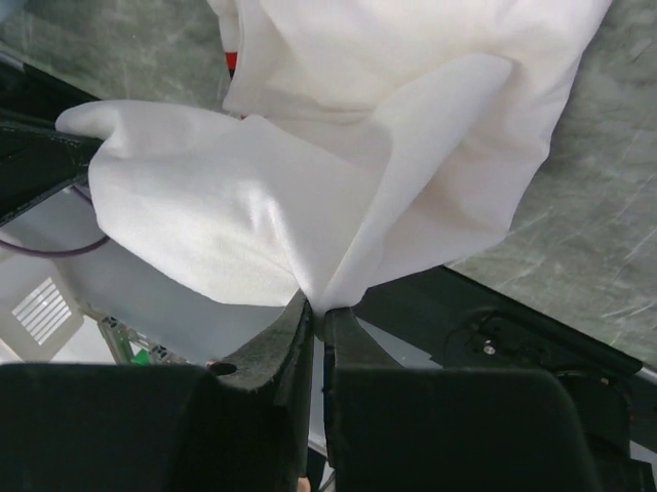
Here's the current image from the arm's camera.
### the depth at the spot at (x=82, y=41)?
36.1 cm

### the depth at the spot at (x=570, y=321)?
32.4 cm

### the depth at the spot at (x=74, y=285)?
76.6 cm

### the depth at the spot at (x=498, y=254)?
31.3 cm

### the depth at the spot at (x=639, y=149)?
22.7 cm

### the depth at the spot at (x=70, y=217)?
59.2 cm

